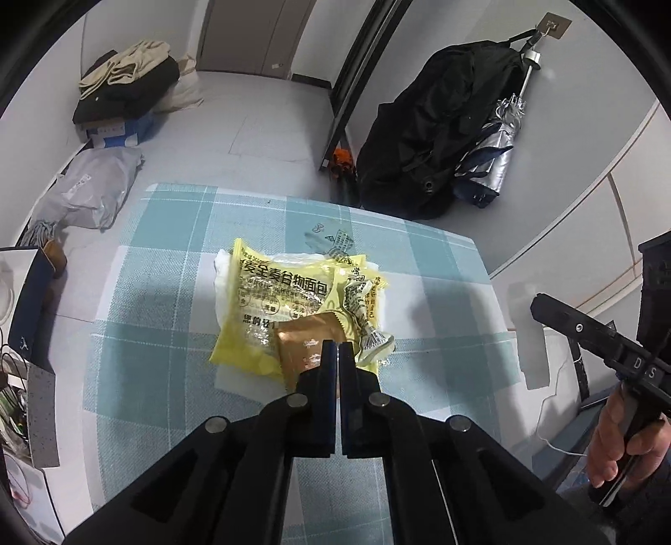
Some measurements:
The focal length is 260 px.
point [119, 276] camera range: 15.9 centimetres
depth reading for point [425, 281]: 27.6 centimetres
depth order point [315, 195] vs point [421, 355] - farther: Point [315, 195]
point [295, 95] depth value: 149.1 centimetres
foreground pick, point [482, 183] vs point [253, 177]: Point [482, 183]
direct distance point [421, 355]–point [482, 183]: 30.1 centimetres
